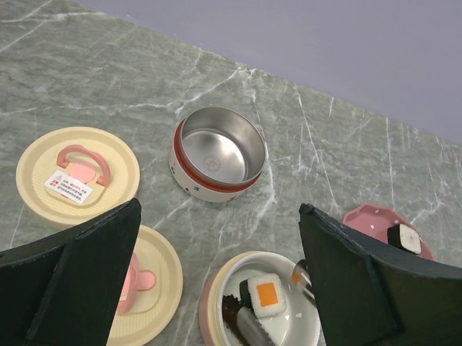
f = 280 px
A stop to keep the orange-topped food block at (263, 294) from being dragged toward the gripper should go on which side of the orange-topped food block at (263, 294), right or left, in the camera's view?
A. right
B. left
B. left

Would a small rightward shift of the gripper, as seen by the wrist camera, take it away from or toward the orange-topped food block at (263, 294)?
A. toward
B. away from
A. toward

